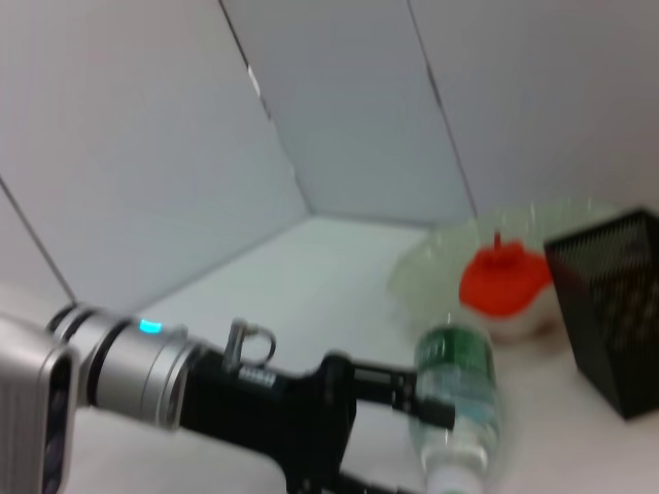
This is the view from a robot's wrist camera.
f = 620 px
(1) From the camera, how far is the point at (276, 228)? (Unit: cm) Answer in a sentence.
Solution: The distance between the lens and the point at (276, 228) is 107.5cm.
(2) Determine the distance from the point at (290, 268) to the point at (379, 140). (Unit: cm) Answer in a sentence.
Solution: The point at (290, 268) and the point at (379, 140) are 22.2cm apart.
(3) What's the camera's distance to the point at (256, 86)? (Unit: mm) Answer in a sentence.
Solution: Looking through the camera, the point at (256, 86) is about 1012mm away.
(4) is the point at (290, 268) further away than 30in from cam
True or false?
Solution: True
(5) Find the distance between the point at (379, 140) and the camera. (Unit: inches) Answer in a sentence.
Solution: The camera sees the point at (379, 140) at a depth of 32.9in.
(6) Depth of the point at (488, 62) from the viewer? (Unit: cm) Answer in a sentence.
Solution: The depth of the point at (488, 62) is 62.9cm.
